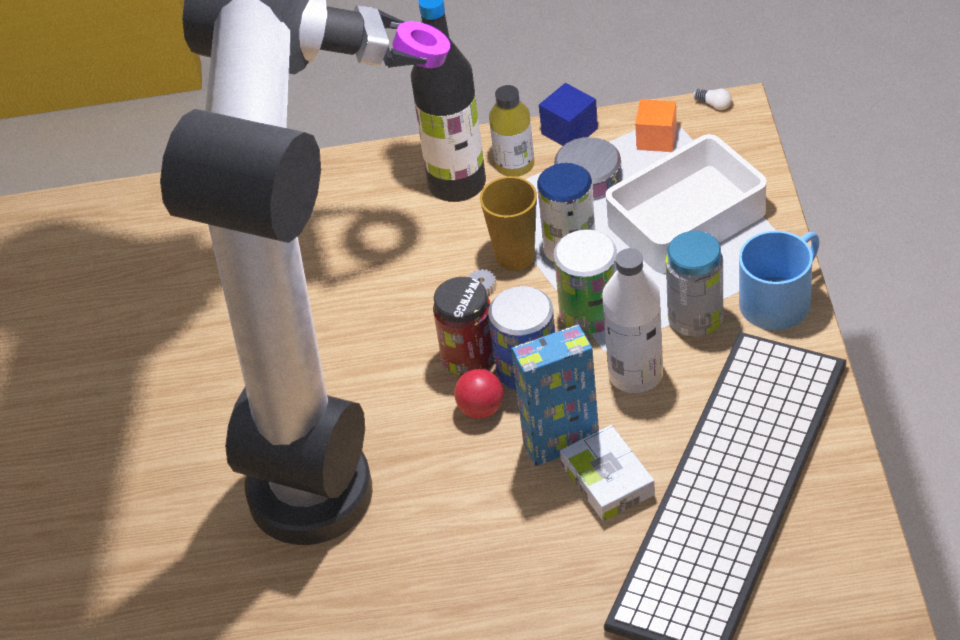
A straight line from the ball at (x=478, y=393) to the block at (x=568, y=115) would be 0.46 metres long.
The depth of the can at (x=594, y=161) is 2.58 metres.
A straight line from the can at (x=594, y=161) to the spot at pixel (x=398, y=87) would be 1.43 metres long.
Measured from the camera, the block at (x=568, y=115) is 2.61 metres away.
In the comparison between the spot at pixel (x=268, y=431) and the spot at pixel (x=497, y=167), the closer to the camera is the spot at pixel (x=268, y=431).
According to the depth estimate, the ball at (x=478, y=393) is 2.32 metres from the camera.
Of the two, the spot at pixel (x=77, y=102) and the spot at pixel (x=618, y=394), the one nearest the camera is the spot at pixel (x=618, y=394).
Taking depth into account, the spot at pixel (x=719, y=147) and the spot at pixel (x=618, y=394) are 0.38 metres apart.
